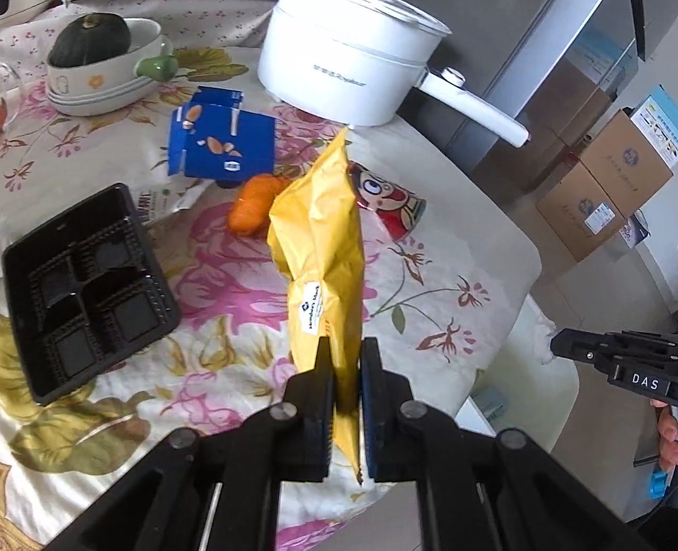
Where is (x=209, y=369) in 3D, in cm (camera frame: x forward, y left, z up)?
(19.5, 8.4, -6.1)

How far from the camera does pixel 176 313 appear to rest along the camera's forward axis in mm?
172

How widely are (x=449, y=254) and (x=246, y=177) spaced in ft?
0.710

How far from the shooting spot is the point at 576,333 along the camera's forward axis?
20.7 cm

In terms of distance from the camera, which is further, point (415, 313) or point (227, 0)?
point (227, 0)

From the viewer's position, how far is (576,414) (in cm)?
69.3

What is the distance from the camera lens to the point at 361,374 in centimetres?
9.8

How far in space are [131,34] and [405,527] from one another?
0.839m

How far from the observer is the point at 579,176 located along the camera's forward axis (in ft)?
3.263

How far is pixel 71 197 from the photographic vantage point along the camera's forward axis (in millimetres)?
210

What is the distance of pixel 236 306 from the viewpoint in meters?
0.224

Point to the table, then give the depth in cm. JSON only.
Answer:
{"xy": [468, 228], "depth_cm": 37.2}

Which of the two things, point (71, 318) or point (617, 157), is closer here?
point (71, 318)

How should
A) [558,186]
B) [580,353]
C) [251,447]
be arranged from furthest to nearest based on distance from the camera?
[558,186] → [580,353] → [251,447]

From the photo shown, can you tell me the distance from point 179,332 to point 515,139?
0.516 metres

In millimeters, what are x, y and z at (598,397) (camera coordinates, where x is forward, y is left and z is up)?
(769, -854, -414)

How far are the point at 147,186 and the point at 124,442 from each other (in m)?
0.209

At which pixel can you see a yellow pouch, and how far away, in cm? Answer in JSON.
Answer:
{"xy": [323, 250], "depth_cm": 9.8}

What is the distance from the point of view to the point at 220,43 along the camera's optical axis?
1.377 feet
